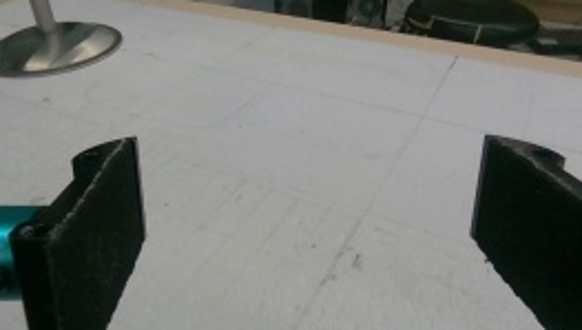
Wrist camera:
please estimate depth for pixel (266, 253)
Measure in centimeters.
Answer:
About 26 cm
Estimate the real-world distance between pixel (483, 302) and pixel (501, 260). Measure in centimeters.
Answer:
About 15 cm
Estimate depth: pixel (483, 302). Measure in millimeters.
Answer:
About 235 mm
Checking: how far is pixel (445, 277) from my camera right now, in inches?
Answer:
About 10 in
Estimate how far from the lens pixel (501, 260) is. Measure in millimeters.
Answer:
About 99 mm
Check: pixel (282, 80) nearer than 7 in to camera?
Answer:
Nope
